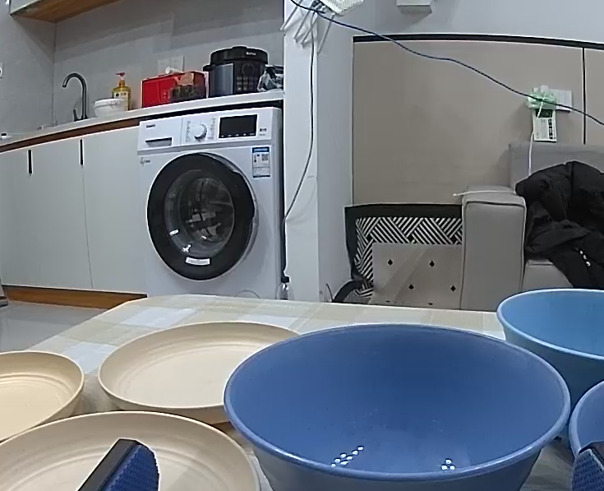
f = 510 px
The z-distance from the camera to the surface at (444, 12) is 203 cm.
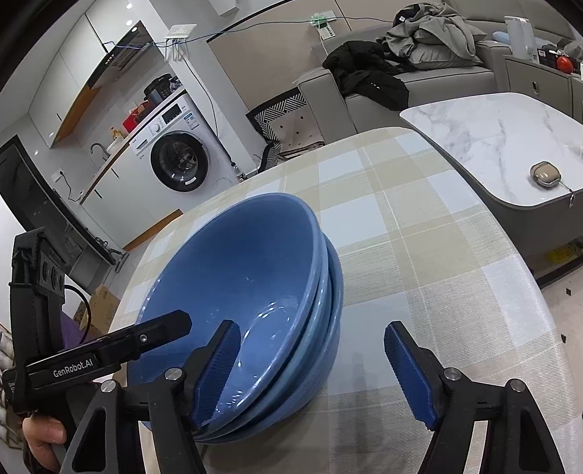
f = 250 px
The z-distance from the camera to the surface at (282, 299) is 20 cm.
